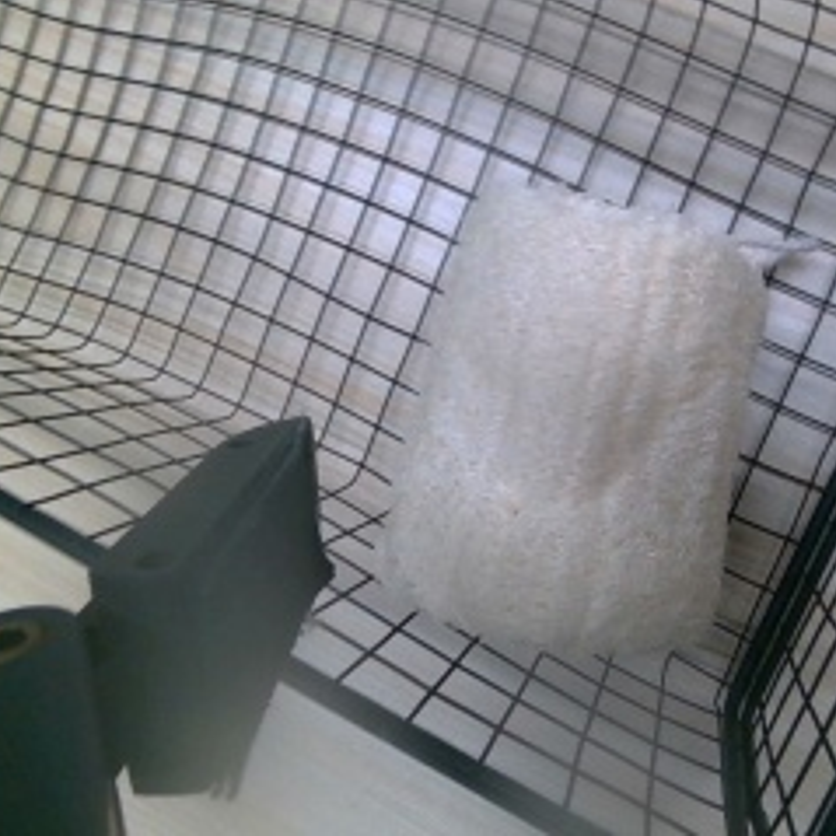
### Jaw opening for the pale rough loofah sponge? Tell me briefly.
About 5.6 centimeters, judging by the image.

### please estimate depth for the pale rough loofah sponge
Tell me briefly.
Close to 12.4 centimeters.

